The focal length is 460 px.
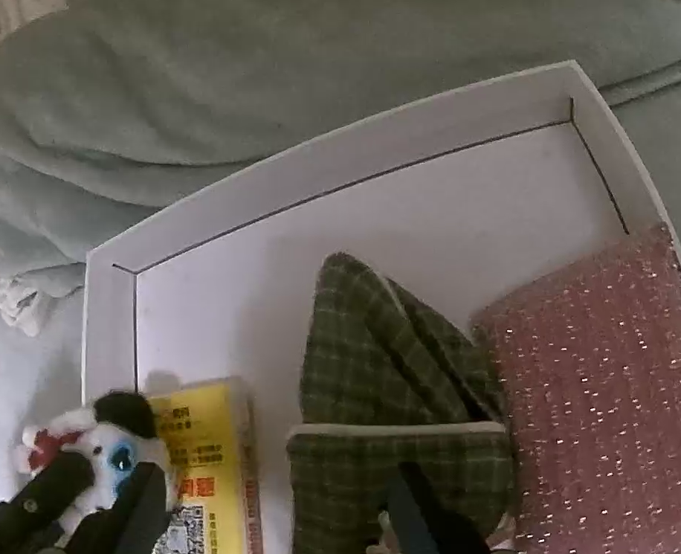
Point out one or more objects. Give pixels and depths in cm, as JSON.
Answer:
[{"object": "yellow pack", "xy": [203, 483], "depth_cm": 17.2}, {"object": "toy", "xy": [106, 453], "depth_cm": 14.8}, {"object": "box", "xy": [330, 179], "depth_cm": 21.2}, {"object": "mint green blanket", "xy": [203, 74], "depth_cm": 20.6}, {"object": "green plaid pouch", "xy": [382, 372], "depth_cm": 13.2}]

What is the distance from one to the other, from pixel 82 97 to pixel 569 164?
0.252 m

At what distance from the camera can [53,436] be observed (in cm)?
15.8

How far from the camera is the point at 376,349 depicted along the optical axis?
13.5cm

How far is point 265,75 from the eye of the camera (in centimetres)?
19.9

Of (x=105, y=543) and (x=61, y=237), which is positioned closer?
(x=105, y=543)

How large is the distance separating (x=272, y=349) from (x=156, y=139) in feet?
0.427

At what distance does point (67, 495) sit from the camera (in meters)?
0.130

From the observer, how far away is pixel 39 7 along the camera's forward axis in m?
0.599

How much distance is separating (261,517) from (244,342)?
0.267 feet

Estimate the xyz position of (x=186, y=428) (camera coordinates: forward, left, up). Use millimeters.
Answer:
(184, 67, -66)

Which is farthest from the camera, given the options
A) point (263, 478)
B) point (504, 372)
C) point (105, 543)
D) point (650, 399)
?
point (263, 478)

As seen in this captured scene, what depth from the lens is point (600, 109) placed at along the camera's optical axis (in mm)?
149

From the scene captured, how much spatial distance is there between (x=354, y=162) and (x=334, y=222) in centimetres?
3.0

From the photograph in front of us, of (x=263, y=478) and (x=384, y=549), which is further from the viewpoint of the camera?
(x=263, y=478)

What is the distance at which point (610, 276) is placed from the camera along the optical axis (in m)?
0.132

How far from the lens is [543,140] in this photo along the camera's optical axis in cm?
19.0

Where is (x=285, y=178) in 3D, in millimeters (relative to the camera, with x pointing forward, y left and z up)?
(207, 24, 46)
